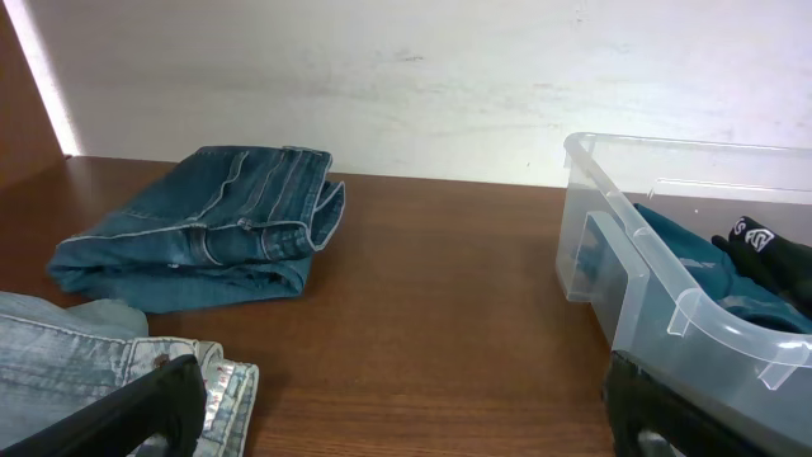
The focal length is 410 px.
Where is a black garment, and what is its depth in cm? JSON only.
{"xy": [770, 259], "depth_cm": 32.8}
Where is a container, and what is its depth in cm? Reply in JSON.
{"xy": [733, 363], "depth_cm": 17.6}
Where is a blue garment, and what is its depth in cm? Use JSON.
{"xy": [209, 243], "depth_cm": 34.7}
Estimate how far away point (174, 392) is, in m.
0.083
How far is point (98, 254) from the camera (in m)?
0.356
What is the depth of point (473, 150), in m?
0.602
